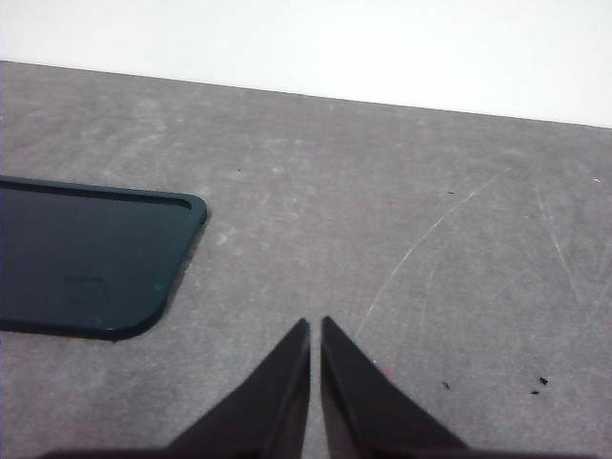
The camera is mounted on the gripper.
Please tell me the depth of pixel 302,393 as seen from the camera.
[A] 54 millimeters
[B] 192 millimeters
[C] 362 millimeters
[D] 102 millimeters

[D]

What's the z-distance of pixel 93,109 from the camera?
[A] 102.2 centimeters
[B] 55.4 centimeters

[B]

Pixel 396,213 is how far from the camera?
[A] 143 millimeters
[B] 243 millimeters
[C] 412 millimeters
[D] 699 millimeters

[C]

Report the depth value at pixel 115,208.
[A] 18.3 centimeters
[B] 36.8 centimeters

[B]

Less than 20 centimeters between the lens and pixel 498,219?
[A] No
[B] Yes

[A]

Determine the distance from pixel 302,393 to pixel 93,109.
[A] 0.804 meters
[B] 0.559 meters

[B]

